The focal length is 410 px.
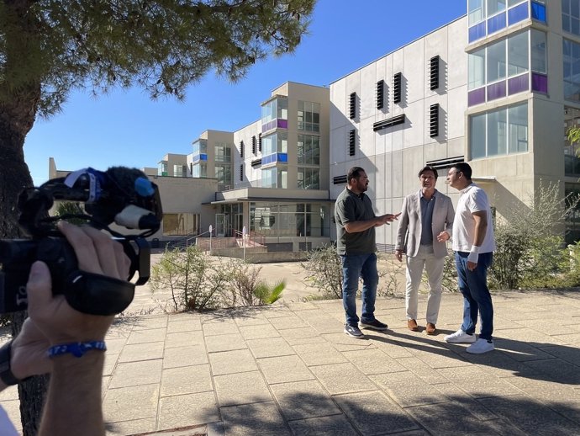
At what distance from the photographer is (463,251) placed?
410 cm

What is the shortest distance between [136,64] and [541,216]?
8330 mm

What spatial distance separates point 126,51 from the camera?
2986 mm

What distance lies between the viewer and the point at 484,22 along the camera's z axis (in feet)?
64.2

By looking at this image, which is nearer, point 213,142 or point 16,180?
point 16,180

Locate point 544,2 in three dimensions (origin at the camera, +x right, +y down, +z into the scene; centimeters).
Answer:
(1127, -952, 1803)

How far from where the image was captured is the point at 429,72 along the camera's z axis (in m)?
23.5

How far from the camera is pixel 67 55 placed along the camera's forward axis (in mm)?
2711

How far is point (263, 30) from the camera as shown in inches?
134

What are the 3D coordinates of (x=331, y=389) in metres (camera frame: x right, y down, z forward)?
(0.32, 1.32, 3.14)

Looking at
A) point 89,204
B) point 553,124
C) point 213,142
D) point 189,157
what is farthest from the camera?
point 189,157

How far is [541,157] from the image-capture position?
57.9 feet

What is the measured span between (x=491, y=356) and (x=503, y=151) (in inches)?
691

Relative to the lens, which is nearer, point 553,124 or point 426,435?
point 426,435

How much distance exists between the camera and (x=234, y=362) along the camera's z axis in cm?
377

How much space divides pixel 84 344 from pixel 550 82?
71.8ft

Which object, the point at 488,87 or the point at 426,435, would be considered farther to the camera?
the point at 488,87

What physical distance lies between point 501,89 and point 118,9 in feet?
66.1

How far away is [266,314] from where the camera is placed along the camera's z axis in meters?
5.63

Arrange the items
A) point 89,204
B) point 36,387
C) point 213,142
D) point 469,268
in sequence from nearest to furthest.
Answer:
point 89,204 < point 36,387 < point 469,268 < point 213,142

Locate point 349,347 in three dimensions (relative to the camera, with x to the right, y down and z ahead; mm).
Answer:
(600, 1307, 4121)

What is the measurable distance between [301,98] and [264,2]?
33.7 m

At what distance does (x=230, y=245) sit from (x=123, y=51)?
25183 mm
